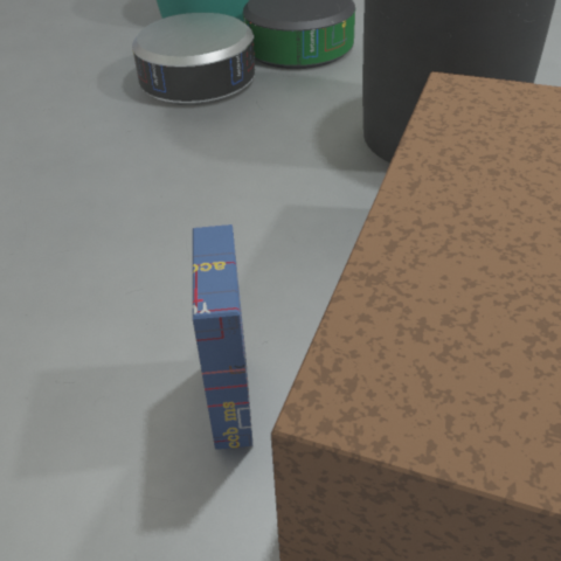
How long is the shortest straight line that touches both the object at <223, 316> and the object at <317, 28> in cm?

28

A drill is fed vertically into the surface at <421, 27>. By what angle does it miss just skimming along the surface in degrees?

1

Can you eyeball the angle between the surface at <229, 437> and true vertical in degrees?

0

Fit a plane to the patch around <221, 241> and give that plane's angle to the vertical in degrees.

90

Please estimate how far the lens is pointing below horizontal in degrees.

42

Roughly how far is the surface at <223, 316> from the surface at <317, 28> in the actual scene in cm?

33

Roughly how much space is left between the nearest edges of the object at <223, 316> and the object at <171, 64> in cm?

23

